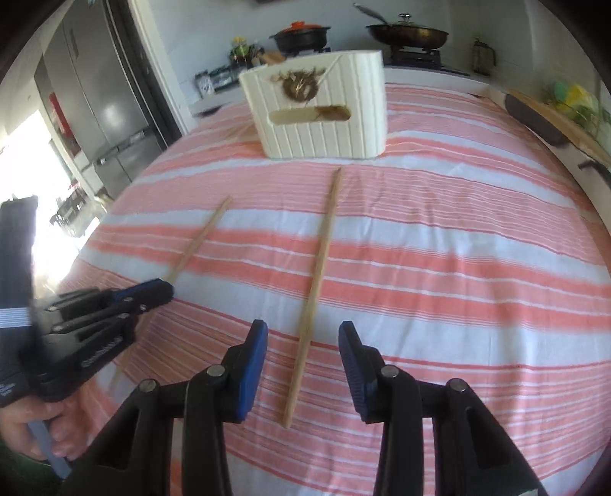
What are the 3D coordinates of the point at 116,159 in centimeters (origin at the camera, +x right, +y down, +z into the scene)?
(-103.4, -58.5, 90.6)

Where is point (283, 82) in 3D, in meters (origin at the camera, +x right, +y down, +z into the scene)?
(-0.019, -0.190, 0.191)

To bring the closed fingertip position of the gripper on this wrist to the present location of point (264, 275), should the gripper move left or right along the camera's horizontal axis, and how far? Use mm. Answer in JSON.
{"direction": "left", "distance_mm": 28}

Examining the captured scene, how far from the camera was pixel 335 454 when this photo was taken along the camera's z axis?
0.090m

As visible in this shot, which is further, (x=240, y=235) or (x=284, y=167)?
(x=284, y=167)

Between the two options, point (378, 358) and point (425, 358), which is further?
point (425, 358)

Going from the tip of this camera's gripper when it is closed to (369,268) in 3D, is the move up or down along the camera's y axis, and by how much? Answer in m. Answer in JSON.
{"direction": "up", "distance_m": 0.034}

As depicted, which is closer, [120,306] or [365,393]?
[365,393]

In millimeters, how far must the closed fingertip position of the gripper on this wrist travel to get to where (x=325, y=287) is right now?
37

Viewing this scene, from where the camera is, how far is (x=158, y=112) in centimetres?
63.5

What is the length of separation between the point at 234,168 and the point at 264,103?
0.104 metres

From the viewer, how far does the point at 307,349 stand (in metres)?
0.130

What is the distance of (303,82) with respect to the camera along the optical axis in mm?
186

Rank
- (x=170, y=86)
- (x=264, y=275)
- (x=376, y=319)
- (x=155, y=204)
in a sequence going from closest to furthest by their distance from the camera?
(x=376, y=319) → (x=264, y=275) → (x=155, y=204) → (x=170, y=86)

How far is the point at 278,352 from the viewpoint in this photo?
133 millimetres

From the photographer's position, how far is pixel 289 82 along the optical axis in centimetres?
18.9

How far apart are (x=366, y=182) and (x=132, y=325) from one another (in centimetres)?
23.0

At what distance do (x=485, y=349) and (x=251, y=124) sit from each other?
492mm

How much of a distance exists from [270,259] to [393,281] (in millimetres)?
91

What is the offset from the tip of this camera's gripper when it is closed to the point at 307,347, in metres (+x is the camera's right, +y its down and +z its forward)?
(0.002, 0.012, 0.002)

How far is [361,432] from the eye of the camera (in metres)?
0.096

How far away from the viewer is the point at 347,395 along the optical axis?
0.360ft

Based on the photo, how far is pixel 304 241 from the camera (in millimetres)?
183

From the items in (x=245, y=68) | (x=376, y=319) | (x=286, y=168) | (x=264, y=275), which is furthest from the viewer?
(x=245, y=68)

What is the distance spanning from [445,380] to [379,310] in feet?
0.199

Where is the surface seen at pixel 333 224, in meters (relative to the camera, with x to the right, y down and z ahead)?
(0.026, -0.032, 0.188)

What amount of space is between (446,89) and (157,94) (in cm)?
95.3
